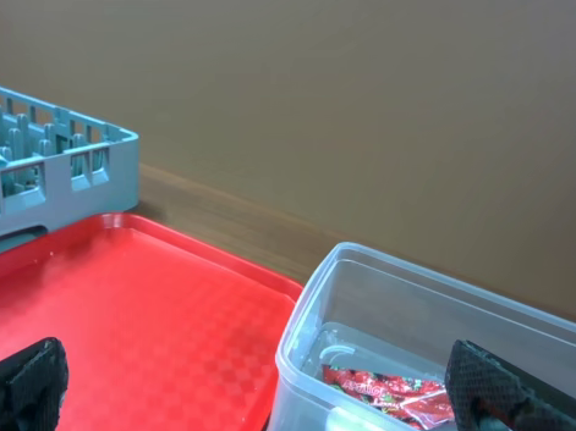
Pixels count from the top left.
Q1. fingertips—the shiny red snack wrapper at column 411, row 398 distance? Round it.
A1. 29 centimeters

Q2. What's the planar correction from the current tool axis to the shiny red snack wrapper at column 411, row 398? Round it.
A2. right by 13 centimeters, then down by 20 centimeters

